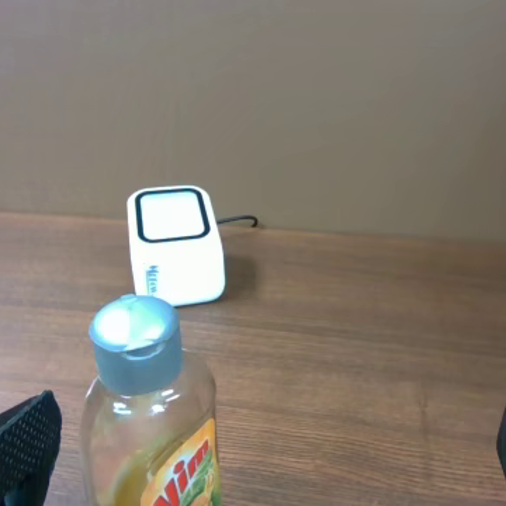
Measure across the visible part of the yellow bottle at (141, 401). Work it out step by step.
Real size ≈ 4.9 cm
Endpoints: (87, 405), (214, 398)
Size in the image = √((214 − 87)² + (405 − 398)²) = 127 px
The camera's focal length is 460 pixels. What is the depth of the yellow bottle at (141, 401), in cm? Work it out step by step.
Distance = focal length × real size / size in the image = 460 × 4.9 / 127 = 17.7 cm
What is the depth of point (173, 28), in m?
0.537
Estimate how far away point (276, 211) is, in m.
0.624
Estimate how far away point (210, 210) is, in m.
0.495
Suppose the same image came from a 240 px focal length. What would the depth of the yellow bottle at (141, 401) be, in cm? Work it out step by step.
Distance = focal length × real size / size in the image = 240 × 4.9 / 127 = 9.3 cm
